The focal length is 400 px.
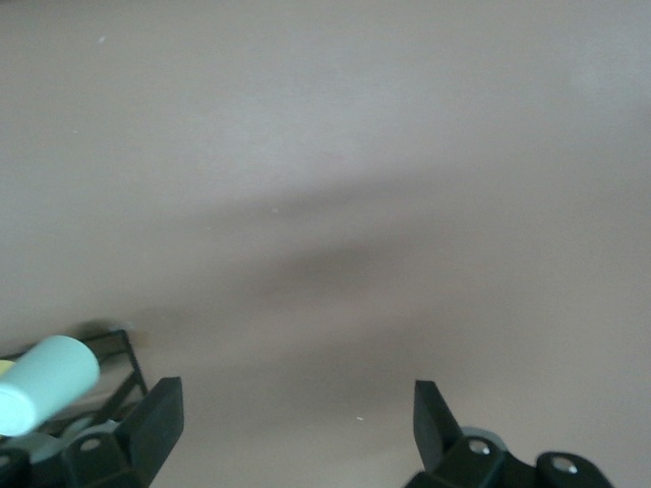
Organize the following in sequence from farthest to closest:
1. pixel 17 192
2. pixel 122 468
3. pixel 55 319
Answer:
1. pixel 55 319
2. pixel 17 192
3. pixel 122 468

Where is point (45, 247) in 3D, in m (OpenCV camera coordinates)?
(-0.358, 0.002, 0.494)

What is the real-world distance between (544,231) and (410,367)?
26.1 centimetres

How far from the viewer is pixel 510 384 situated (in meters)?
0.570

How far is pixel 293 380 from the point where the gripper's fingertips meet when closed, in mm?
409

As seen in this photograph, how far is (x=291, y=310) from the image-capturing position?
52.8cm

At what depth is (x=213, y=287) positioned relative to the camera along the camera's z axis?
0.516m

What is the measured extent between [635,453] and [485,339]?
32.3 centimetres

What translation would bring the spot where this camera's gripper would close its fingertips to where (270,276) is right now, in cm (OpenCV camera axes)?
(-6.5, -2.0, 35.3)

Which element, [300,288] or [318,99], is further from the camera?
[300,288]

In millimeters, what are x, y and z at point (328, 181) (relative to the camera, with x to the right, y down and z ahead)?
(0, -81, 496)

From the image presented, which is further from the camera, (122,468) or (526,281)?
(526,281)

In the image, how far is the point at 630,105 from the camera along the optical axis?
49.6cm

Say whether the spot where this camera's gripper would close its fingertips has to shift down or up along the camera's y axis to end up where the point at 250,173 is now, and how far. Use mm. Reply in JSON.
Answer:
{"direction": "up", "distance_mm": 149}

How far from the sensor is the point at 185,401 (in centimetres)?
54.7

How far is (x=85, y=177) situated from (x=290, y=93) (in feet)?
0.888

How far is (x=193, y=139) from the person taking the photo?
0.477 meters

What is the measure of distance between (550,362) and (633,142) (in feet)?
1.043

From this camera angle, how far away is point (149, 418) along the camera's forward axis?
0.121 metres

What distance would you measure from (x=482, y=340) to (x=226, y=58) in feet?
1.633

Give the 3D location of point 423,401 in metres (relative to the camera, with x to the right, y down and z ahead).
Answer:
(0.032, 0.052, 0.132)

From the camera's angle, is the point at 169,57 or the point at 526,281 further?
the point at 526,281

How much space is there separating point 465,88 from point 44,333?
62.8 centimetres

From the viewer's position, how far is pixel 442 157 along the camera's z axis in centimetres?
49.7

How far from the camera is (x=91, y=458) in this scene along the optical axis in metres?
0.101

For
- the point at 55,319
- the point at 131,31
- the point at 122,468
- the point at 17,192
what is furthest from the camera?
the point at 55,319

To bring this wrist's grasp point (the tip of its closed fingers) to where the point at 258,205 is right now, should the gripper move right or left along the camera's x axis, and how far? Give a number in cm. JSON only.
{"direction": "left", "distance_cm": 7.7}
